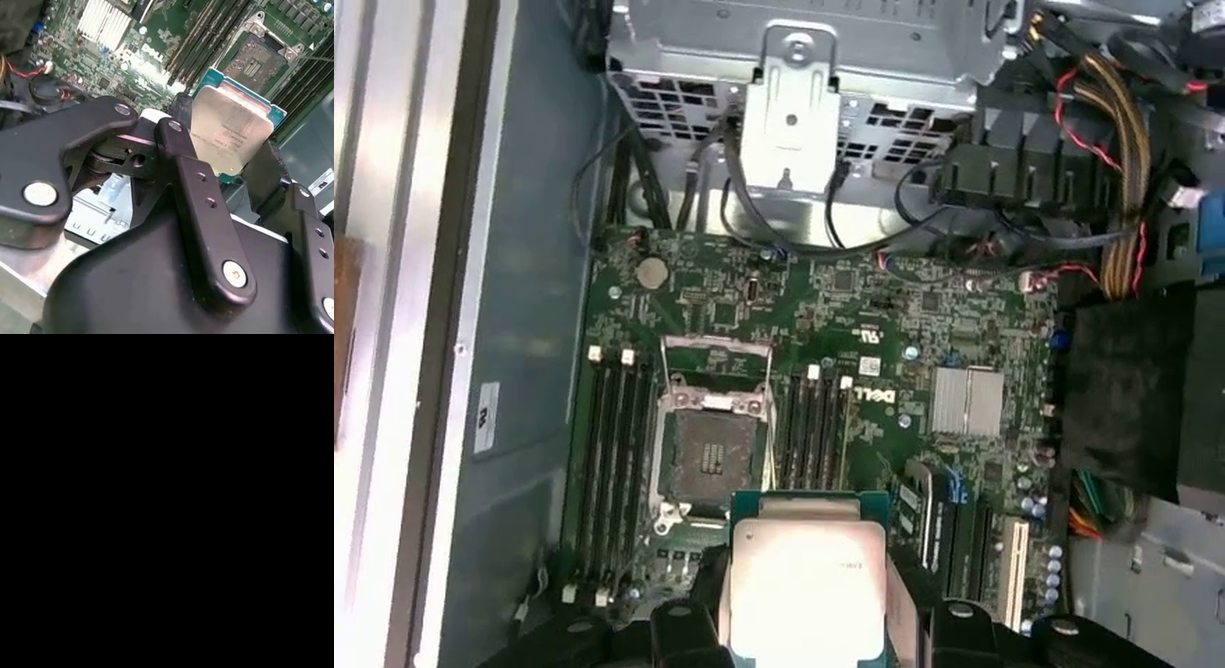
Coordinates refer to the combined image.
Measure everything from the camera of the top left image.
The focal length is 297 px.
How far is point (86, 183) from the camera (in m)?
0.097
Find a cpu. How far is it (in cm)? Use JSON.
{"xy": [233, 125], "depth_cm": 14.4}
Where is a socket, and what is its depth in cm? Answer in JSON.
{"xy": [262, 59], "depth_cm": 32.4}
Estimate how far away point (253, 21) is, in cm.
30.6
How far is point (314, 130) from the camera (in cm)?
33.2
